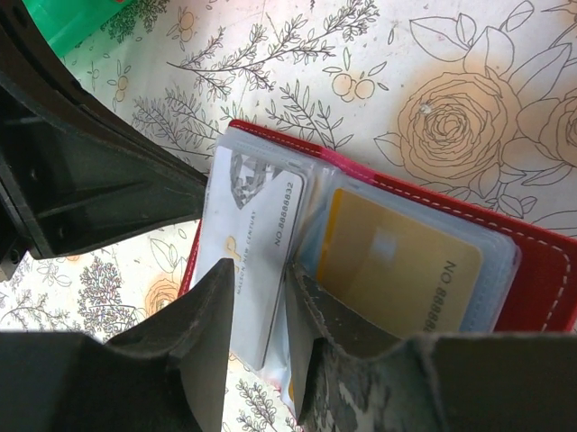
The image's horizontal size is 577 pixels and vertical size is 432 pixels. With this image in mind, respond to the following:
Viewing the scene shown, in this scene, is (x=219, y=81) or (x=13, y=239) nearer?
(x=13, y=239)

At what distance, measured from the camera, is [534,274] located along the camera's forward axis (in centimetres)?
12.8

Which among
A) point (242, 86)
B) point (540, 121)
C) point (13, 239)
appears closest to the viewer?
point (540, 121)

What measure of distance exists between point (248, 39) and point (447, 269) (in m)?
0.144

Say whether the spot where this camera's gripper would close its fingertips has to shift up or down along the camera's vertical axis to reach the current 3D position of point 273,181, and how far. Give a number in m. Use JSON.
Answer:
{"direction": "up", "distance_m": 0.033}

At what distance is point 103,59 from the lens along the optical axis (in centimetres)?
25.1

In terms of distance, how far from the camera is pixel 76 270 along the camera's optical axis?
0.872 ft

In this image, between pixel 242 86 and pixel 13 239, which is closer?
pixel 13 239

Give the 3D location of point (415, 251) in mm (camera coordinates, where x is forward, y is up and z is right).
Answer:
(118, -11, 37)

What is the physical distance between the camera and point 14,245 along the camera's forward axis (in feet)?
0.500

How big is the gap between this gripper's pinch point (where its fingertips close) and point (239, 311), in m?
0.031

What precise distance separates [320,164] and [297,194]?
1.5 centimetres

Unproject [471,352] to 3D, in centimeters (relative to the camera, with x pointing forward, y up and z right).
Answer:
(3.4, -1.1, 1.5)

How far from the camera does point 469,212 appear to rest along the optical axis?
0.138m

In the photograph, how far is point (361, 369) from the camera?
0.044 m

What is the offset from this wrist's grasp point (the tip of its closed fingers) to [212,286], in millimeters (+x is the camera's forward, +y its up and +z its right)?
(-39, 0, -10)

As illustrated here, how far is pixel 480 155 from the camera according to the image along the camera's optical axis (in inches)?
5.56

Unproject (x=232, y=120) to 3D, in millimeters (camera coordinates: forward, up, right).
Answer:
(196, 48, -29)

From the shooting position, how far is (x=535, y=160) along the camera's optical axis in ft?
0.437

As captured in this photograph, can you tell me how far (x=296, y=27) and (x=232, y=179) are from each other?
77 mm

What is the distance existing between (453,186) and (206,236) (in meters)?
0.105

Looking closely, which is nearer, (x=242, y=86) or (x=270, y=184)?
(x=270, y=184)

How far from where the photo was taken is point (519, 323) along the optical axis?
0.126 metres

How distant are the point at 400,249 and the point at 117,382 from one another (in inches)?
3.80

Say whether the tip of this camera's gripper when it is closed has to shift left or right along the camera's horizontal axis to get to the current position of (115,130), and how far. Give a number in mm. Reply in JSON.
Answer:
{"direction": "left", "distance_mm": 63}

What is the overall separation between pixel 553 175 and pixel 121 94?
23.0 centimetres

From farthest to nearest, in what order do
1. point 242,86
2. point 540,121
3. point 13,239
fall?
point 242,86, point 13,239, point 540,121
